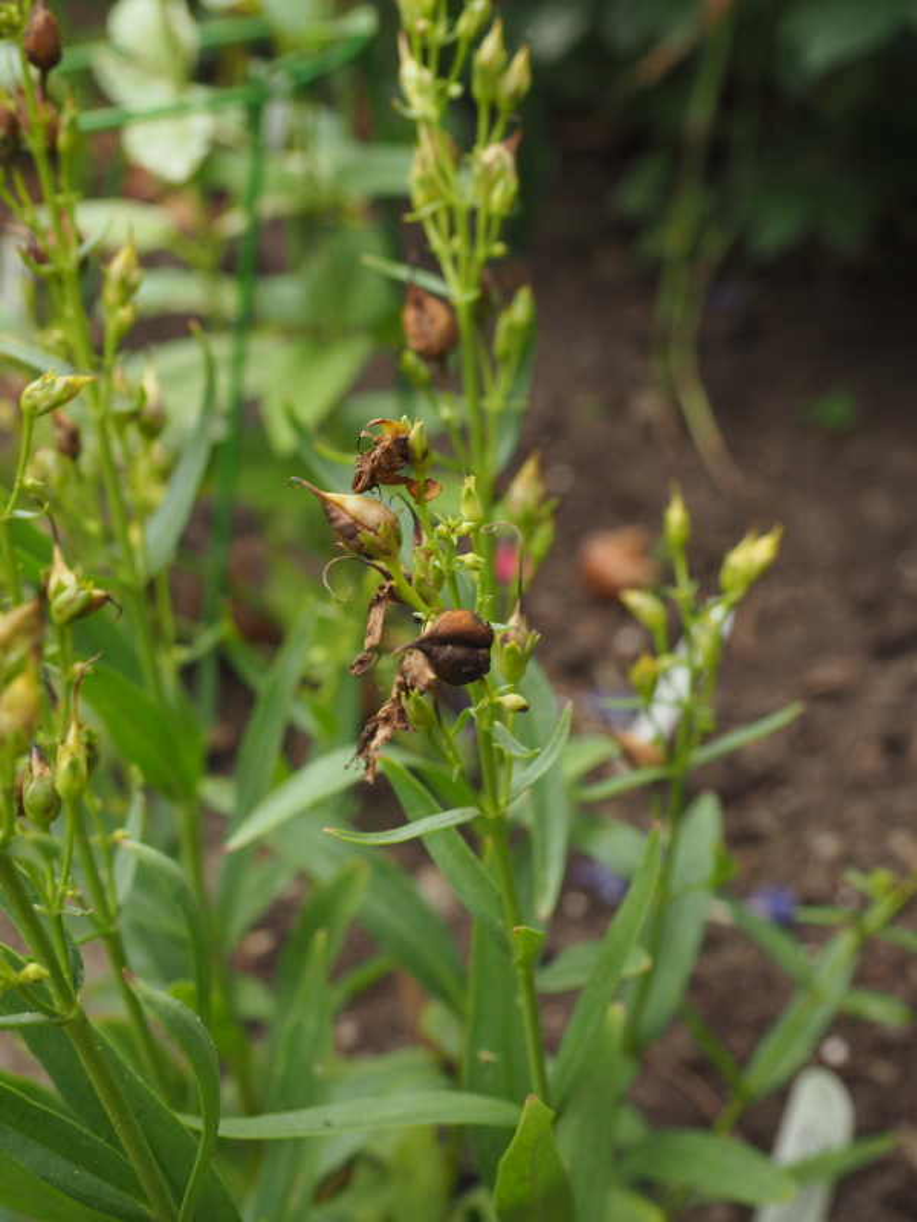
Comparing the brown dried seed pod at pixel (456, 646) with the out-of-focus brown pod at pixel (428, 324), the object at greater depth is the out-of-focus brown pod.
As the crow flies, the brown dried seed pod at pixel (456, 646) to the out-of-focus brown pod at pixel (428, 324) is 6.9 cm.
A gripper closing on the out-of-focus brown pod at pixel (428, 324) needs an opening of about 0.7 cm.
